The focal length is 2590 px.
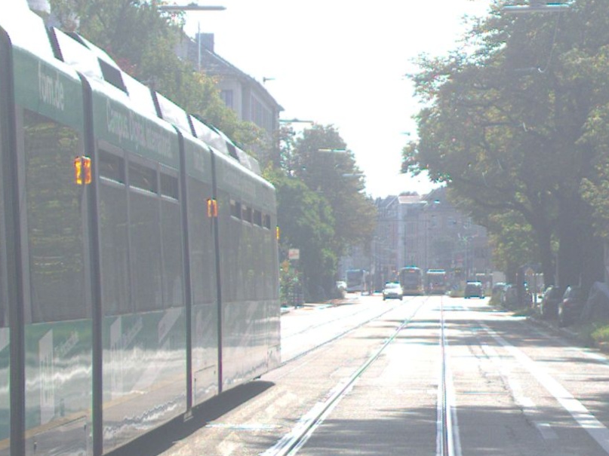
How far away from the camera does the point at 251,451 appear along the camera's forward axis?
77.2ft

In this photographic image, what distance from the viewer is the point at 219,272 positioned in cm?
2538

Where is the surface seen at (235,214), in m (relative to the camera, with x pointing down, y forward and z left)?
(-0.15, 28.01, 0.75)

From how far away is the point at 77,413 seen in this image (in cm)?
1597

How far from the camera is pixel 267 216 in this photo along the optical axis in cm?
3204

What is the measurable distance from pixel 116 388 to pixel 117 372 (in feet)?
0.43

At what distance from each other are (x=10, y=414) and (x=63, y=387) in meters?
1.83

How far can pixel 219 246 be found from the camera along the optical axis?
2543 centimetres

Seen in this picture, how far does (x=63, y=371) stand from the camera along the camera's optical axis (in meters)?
15.5

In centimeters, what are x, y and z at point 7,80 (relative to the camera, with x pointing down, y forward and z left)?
(-78, 1401, 159)

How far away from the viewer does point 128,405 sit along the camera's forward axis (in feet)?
61.5

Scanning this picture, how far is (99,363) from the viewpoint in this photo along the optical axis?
17.0 metres

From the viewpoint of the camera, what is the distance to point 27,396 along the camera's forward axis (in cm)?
1413

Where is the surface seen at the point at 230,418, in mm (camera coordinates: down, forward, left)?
(2104, 28792, 820)

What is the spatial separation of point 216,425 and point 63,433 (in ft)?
40.0
